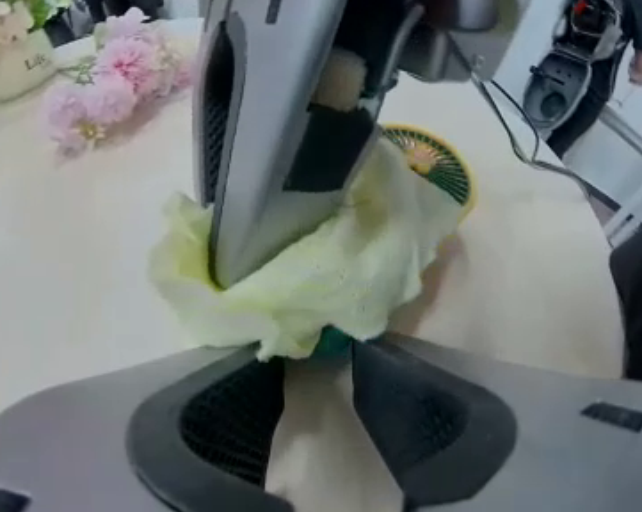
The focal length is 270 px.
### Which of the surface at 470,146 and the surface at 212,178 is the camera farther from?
The surface at 470,146.

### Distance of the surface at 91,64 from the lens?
0.158 m.

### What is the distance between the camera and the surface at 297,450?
0.097 m.

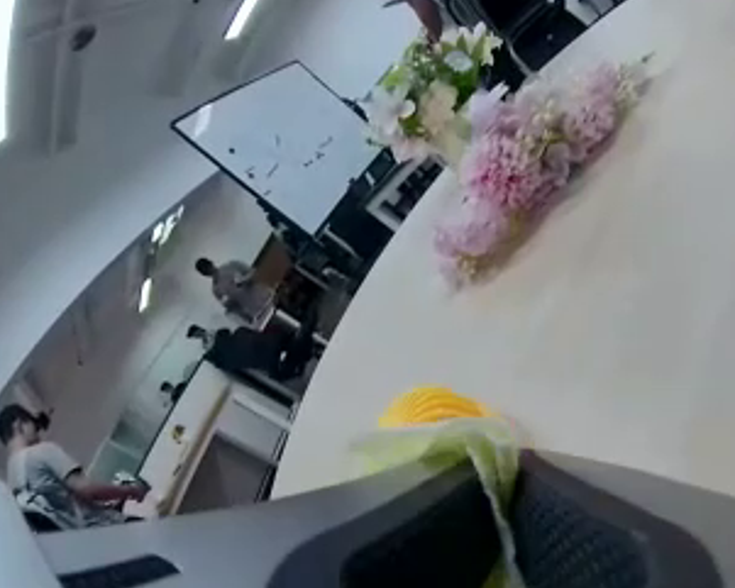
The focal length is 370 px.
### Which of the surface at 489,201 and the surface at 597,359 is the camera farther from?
The surface at 489,201.

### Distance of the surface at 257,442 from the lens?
3.126 m.

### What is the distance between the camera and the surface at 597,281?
0.154 m.

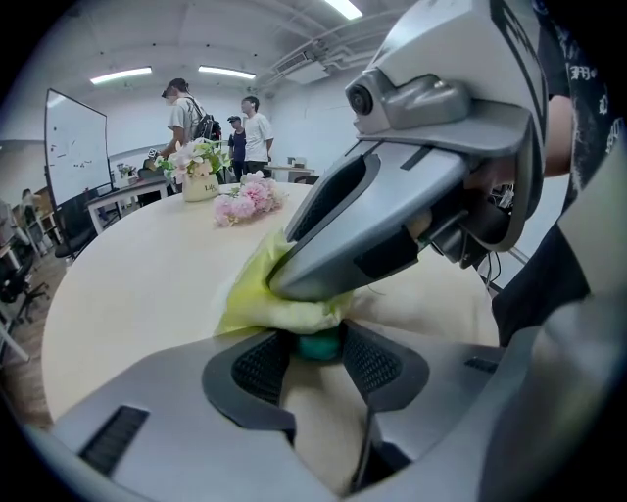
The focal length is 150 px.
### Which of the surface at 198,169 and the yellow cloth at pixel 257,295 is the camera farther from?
The surface at 198,169.

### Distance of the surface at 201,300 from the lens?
0.121 m.

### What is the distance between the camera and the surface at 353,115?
2.313 m.

